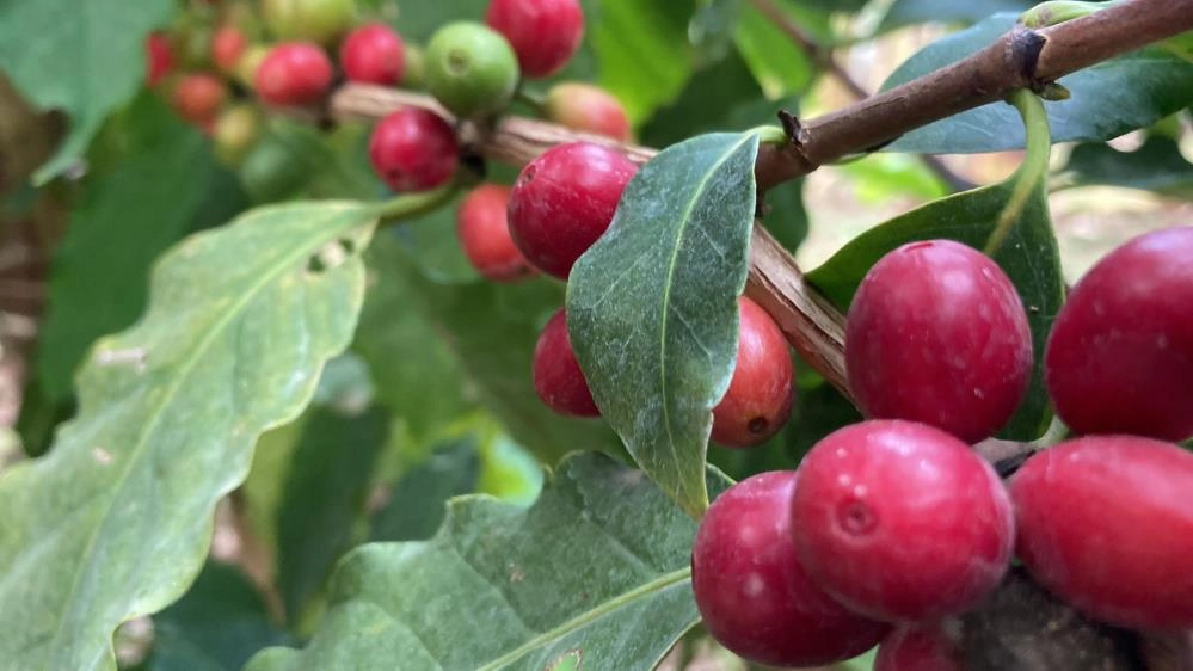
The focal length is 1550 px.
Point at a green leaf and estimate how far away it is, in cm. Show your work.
Position in the image: (668, 306)
Edges: (646, 471), (696, 137)
Size in pixels = sqrt((696 - 646)^2 + (471 - 137)^2) = 338 px
Actual size: about 3.0 cm
Distance = focal length * actual size / size in pixels = 1550 * 3.0 / 338 = 13.8 cm
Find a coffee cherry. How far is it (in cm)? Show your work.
Position in the image: (902, 521)
Edges: (799, 475), (1004, 566)
Size in pixels = sqrt((1004 - 799)^2 + (566 - 475)^2) = 224 px
Actual size: about 1.6 cm
Distance = focal length * actual size / size in pixels = 1550 * 1.6 / 224 = 11.1 cm
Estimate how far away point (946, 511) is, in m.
0.109
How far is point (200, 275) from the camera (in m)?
0.214
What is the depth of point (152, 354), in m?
0.204
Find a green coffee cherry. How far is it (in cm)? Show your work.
Position in the image: (471, 69)
Edges: (438, 30), (503, 109)
Size in pixels = sqrt((503 - 438)^2 + (109 - 30)^2) = 102 px
Actual size: about 1.3 cm
Distance = focal length * actual size / size in pixels = 1550 * 1.3 / 102 = 19.8 cm
